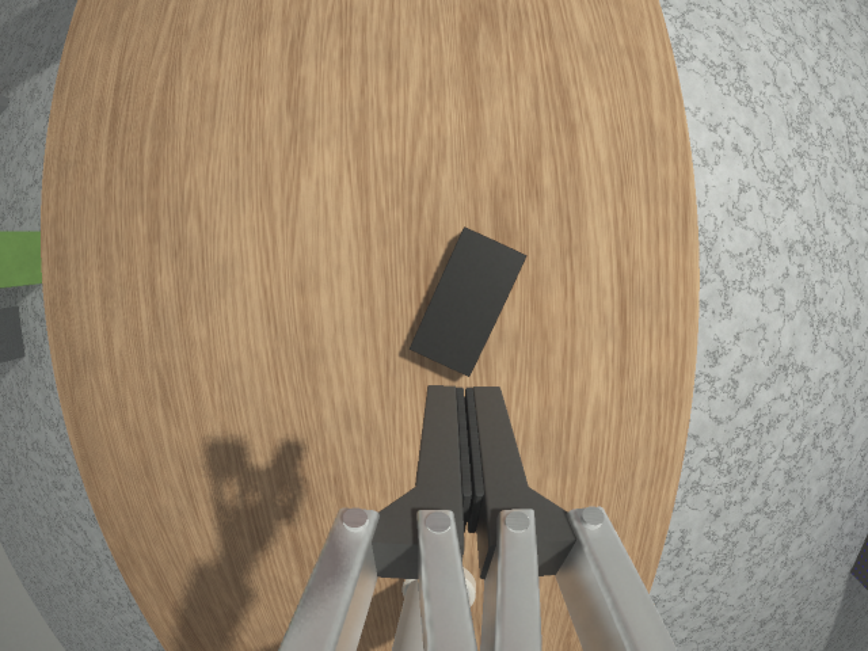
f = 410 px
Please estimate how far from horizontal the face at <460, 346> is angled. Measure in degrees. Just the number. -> 0
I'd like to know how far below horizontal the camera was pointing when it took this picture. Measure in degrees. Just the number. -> 79
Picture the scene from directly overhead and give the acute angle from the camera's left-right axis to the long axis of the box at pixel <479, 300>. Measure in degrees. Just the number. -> 66
